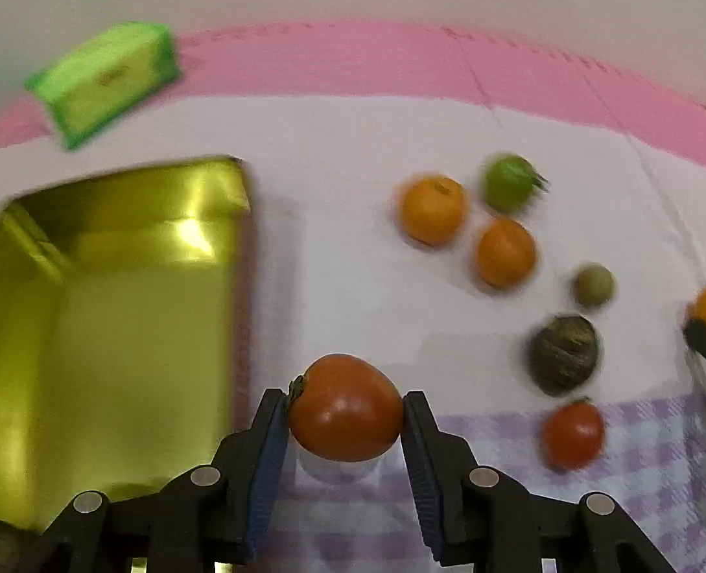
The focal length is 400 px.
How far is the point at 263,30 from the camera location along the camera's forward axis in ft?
1.213

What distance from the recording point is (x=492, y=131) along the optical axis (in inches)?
11.04

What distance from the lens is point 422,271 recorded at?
8.31 inches

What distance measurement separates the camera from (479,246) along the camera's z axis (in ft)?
0.631

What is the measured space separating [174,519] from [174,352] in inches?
5.38

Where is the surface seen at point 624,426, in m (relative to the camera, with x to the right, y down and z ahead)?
(0.144, 0.072, 0.165)

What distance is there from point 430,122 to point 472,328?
0.170m

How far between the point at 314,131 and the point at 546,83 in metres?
0.248

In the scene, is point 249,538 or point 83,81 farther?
point 83,81

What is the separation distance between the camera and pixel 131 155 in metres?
0.264

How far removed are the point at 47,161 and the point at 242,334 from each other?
0.285m

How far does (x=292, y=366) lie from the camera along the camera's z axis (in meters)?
0.182

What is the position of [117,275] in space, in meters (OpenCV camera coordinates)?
(-0.139, -0.007, 0.206)

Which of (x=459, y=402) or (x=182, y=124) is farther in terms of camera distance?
(x=182, y=124)

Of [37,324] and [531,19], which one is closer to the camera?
[37,324]

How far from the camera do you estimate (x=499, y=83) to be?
32.1 cm

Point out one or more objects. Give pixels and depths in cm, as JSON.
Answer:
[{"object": "red tomato", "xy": [345, 407], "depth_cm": 10.5}, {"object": "open gold tin box", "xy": [82, 350], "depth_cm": 18.0}]

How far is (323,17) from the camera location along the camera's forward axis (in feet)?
1.213
